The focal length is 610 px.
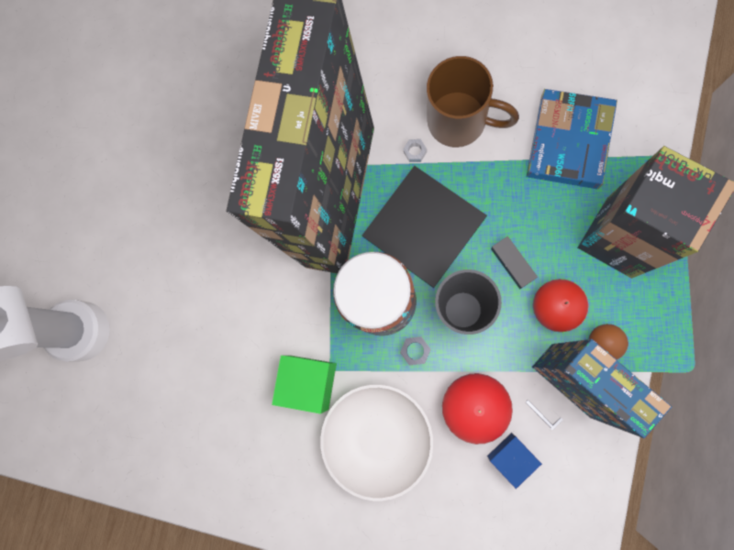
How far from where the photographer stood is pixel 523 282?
0.72 metres

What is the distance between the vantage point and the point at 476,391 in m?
0.67

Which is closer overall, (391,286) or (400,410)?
(391,286)

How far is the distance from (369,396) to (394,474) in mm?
95

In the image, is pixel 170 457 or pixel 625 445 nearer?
pixel 625 445

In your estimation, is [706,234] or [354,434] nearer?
[706,234]

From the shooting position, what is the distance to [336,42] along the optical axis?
0.51 m

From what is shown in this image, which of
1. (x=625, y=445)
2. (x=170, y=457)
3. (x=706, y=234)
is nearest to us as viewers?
(x=706, y=234)

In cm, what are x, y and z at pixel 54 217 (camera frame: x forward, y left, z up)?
(81.9, 41.7, 7.7)

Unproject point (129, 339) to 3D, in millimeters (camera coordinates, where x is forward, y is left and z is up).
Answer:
(785, 304, -83)

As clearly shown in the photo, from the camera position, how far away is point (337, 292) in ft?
2.05

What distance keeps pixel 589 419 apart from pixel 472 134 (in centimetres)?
36.3

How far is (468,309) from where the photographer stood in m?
0.74

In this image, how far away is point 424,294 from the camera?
751 millimetres

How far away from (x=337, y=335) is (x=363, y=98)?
282mm

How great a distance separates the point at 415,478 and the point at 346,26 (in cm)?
48.0

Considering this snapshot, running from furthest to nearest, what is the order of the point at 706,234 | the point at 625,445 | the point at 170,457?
the point at 170,457 > the point at 625,445 > the point at 706,234

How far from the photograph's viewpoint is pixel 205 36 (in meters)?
0.83

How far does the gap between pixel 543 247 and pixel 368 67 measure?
0.32 meters

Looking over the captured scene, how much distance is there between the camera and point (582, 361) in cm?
54.2

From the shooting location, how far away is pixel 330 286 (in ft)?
2.51

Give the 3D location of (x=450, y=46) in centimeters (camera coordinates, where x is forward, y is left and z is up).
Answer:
(79.3, -10.8, 29.6)

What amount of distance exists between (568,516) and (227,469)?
406mm
